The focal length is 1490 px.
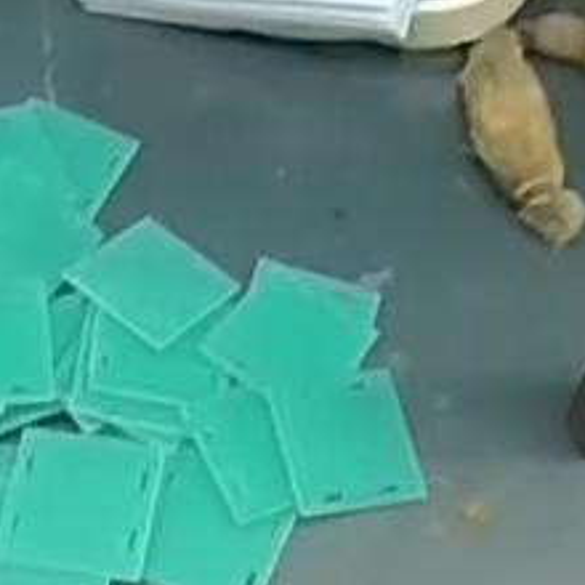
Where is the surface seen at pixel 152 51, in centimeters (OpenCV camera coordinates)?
(-5.6, -9.6, 58.9)

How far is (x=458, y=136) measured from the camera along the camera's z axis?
0.573m

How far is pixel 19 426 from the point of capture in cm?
48.2

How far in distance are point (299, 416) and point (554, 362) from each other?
0.097 m

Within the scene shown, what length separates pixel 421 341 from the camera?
526 mm

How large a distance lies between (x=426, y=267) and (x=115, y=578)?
0.535 ft

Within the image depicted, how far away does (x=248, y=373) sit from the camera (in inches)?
19.83

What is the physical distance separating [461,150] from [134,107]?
127mm

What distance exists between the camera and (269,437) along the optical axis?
49.2 centimetres

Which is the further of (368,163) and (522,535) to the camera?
(368,163)

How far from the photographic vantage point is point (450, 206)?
558mm

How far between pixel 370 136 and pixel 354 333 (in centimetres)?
9.1

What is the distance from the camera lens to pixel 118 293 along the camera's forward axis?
51.3 centimetres

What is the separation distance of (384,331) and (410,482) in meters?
0.058

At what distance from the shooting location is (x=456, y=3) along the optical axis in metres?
0.586

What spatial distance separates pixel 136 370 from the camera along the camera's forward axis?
497 mm

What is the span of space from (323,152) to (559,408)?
132 mm

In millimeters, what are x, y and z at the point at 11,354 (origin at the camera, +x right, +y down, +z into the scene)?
(-93, 21, 489)

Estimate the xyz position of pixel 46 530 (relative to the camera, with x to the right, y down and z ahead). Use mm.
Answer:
(-78, 75, 468)

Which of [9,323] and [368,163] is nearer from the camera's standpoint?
[9,323]
